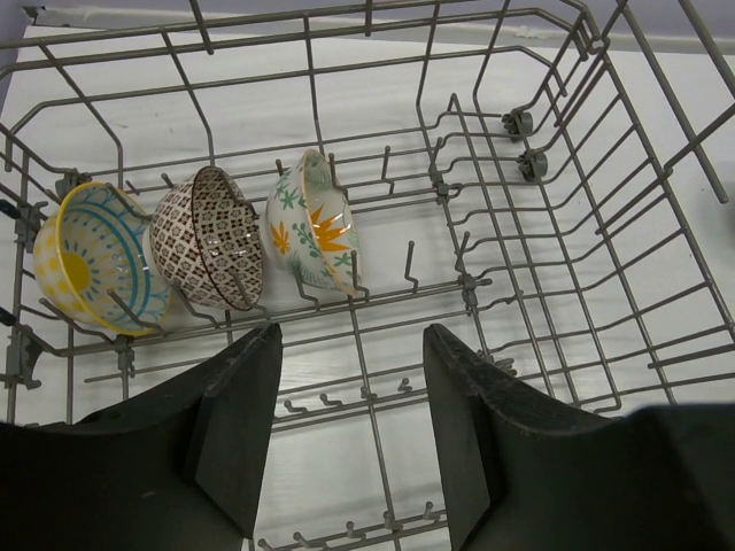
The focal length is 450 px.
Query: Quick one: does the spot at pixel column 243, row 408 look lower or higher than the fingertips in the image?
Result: In the image, the spot at pixel column 243, row 408 appears lower than the fingertips.
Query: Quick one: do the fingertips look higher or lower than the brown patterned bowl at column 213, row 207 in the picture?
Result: The fingertips are lower in the picture.
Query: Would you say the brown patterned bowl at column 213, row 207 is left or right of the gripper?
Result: Left, judging by the image.
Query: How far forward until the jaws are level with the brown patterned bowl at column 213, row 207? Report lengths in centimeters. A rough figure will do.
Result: Roughly 21 cm ahead of the tips.
